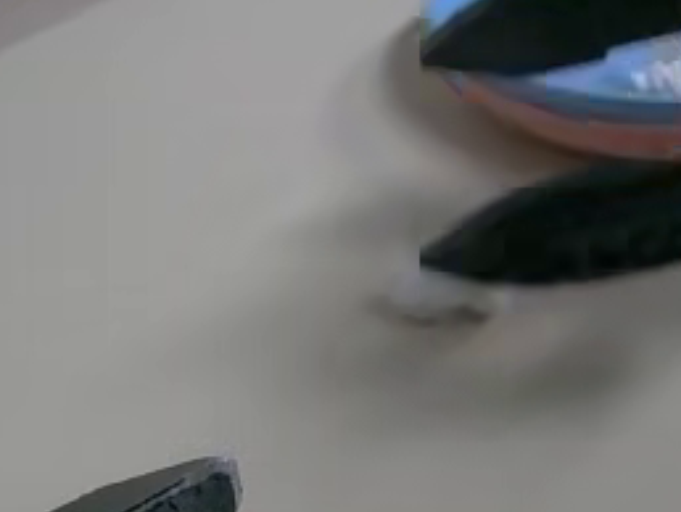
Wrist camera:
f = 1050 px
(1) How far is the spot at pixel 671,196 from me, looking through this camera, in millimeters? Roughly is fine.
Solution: 244 mm.
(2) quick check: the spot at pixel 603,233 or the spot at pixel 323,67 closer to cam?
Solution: The spot at pixel 603,233.
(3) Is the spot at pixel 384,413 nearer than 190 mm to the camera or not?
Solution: Nope.
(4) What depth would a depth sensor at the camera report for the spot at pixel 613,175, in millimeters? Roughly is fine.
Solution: 256 mm.
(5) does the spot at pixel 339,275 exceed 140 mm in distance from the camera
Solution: Yep.
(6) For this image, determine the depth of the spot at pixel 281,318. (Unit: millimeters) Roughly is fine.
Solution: 316 mm.
